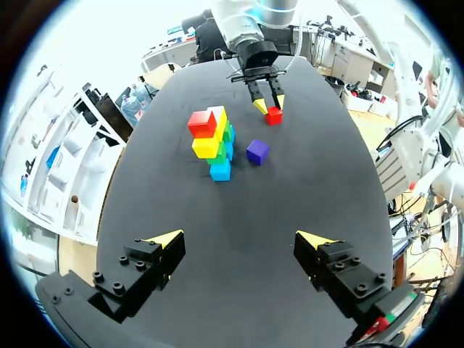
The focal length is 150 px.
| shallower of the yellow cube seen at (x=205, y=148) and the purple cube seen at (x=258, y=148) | the yellow cube |
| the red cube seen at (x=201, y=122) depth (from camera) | 192 mm |
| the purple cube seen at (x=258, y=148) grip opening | 36 mm |
